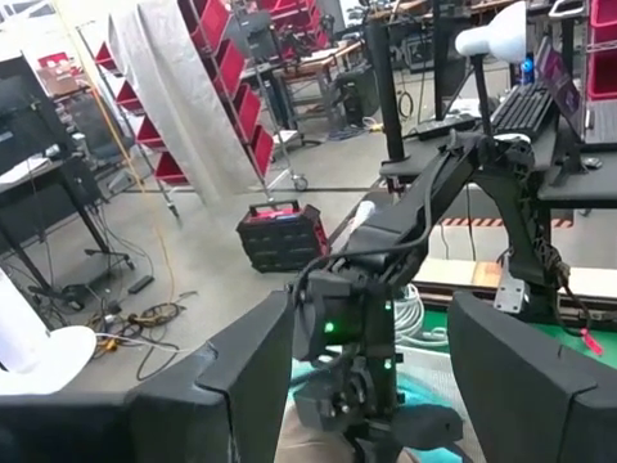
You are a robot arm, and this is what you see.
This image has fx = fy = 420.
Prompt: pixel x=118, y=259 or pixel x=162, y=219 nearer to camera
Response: Pixel x=118, y=259.

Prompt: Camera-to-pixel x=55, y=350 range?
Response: 1.49 m.

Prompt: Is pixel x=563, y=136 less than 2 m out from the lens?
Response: Yes.

